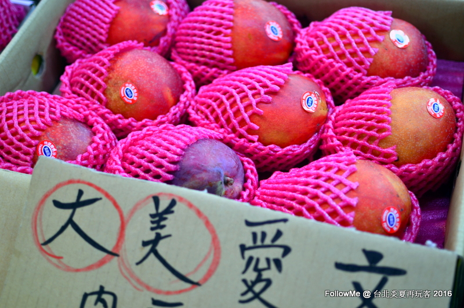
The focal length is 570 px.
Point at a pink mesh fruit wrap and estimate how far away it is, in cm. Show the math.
Pixel: (322, 193)
Edges: (259, 182), (419, 210)
Size in the image = √((419 - 259)² + (210 - 182)²) = 162 px
Physical size ≈ 14.0 cm
Distance = focal length × physical size / size in the image = 570 × 14.0 / 162 = 49.3 cm
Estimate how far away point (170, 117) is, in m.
0.574
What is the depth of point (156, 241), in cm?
41.8
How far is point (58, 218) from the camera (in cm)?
43.1
